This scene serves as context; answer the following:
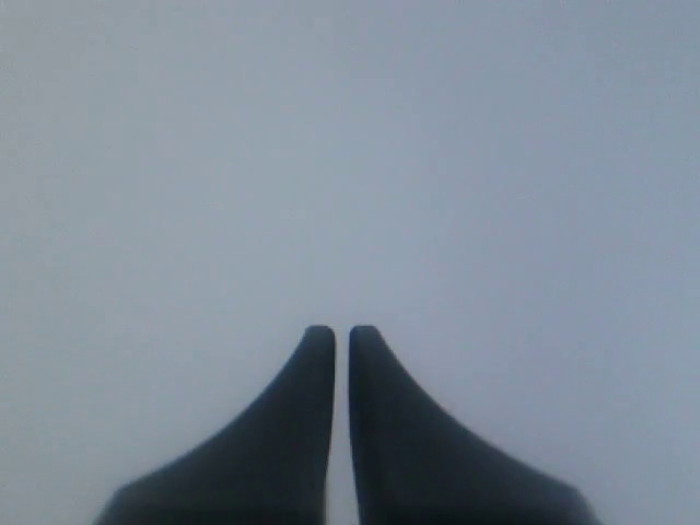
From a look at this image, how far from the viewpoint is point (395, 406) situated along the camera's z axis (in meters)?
0.081

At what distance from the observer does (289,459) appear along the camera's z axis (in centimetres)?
6.5

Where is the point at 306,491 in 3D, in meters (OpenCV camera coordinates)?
(-0.004, 0.026, 0.055)

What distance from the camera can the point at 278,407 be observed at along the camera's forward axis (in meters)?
0.081

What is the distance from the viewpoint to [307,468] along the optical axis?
61 mm

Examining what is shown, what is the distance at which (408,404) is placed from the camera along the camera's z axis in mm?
82

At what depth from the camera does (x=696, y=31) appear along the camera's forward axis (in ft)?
0.755

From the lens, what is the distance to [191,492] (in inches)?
2.16

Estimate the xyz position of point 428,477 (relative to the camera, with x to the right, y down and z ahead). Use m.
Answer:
(0.009, 0.026, 0.059)

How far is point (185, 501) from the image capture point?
5.2 centimetres

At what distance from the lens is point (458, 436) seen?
0.073 metres

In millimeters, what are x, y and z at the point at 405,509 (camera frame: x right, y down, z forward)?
(5, 26, 52)
